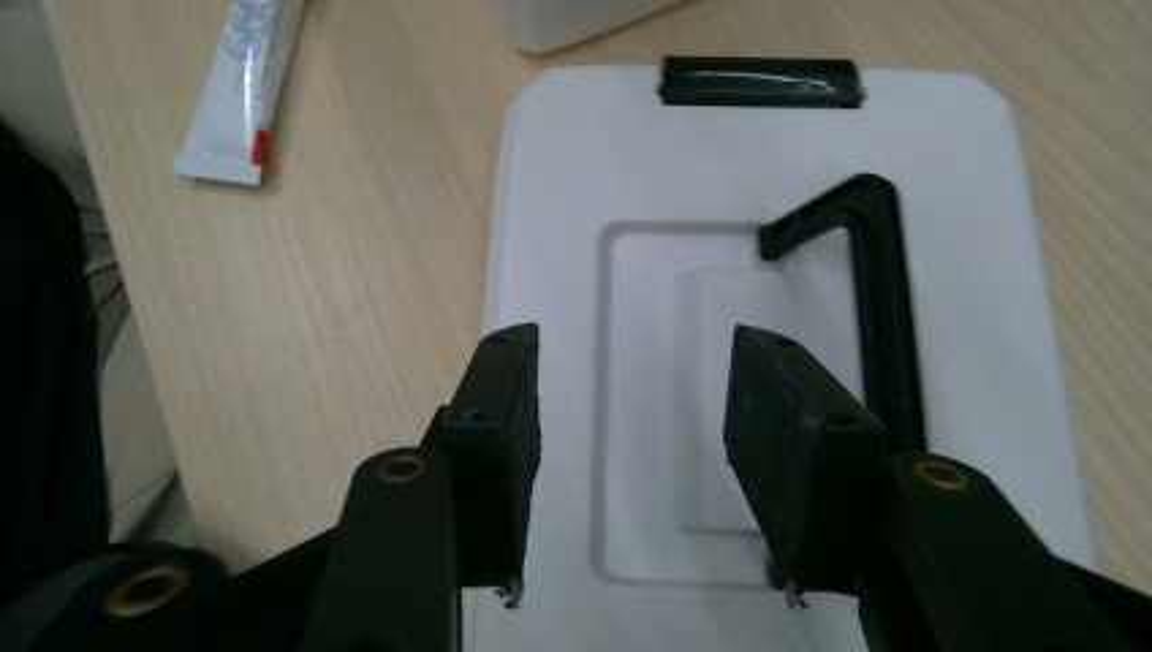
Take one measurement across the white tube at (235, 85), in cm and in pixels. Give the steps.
Real size ≈ 2.6 cm
Opposite edges: (210, 78), (275, 97)
Apparent size = √((275 - 210)² + (97 - 78)²) = 68 px
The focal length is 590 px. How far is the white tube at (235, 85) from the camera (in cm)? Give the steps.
Depth = focal length · real size / apparent size = 590 · 2.6 / 68 = 22.6 cm
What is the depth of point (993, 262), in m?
0.186
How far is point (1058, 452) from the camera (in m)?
0.171
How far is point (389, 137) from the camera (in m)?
0.234
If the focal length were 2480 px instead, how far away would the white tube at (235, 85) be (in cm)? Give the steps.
Depth = focal length · real size / apparent size = 2480 · 2.6 / 68 = 94.8 cm
